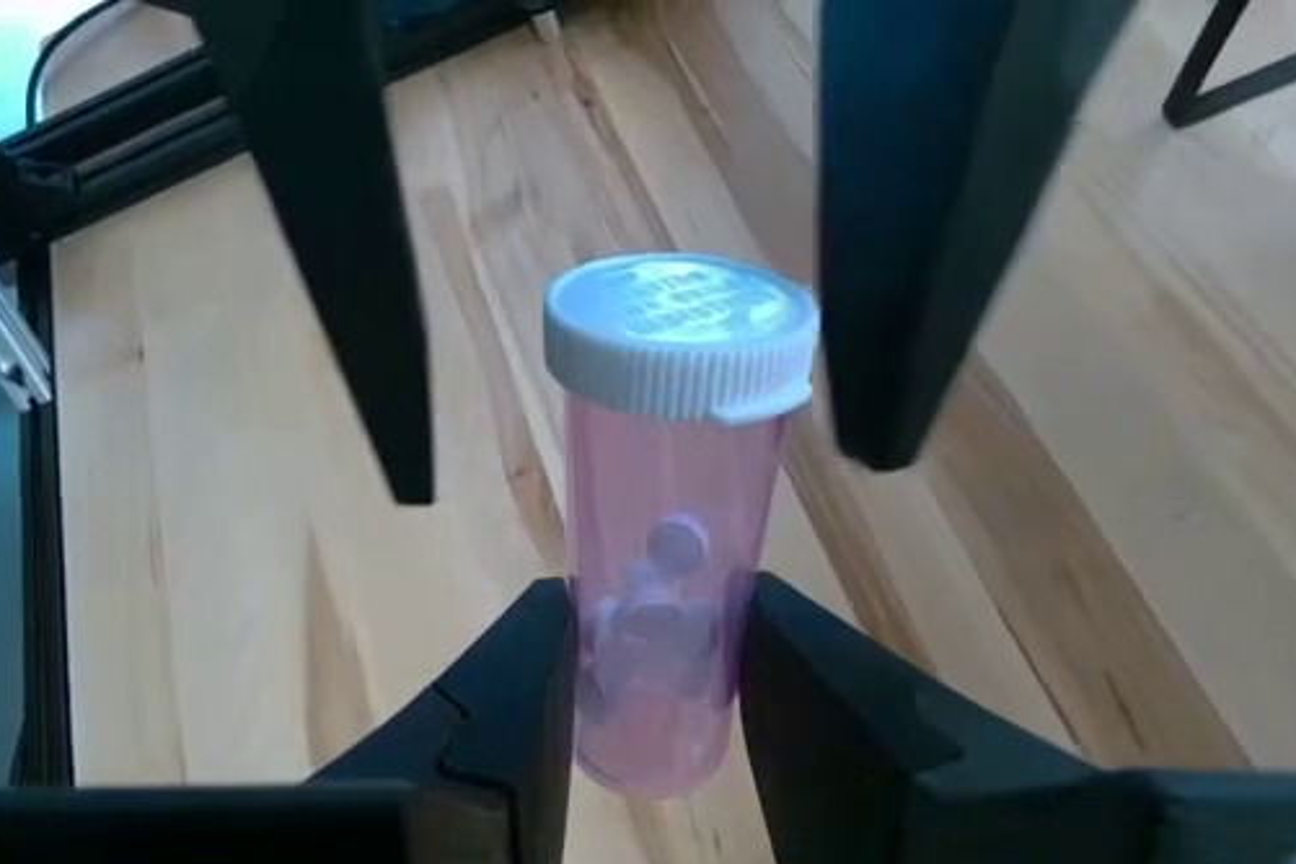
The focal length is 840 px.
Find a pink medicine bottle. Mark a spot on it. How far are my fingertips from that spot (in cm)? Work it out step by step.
Where the fingertips would meet: at (658, 610), depth ≈ 10.9 cm
Pink medicine bottle: at (681, 332), depth ≈ 8.0 cm
Forward = object depth - fingertip depth = 8.0 - 10.9 = -2.9 cm
Right of the fingertips ≈ -0.1 cm
Down from the fingertips ≈ -3.1 cm
Distance = √(forward² + right² + down²) = √((-2.9)² + (-0.1)² + (-3.1)²) = 4.2 cm
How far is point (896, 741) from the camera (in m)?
0.064
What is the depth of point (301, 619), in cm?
34.4
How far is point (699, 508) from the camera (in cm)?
8.7
